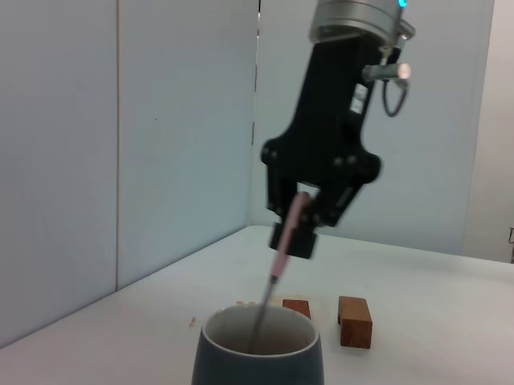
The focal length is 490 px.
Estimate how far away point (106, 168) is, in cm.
57.7
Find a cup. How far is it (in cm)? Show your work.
Location: (259, 360)
Edge pixels: (197, 344), (320, 344)
Size in the image = 320 − 197 = 123 px
Physical size ≈ 7.9 cm
Depth = focal length × physical size / size in the image = 490 × 7.9 / 123 = 31.5 cm
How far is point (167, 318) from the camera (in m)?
0.55
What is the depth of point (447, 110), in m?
0.86
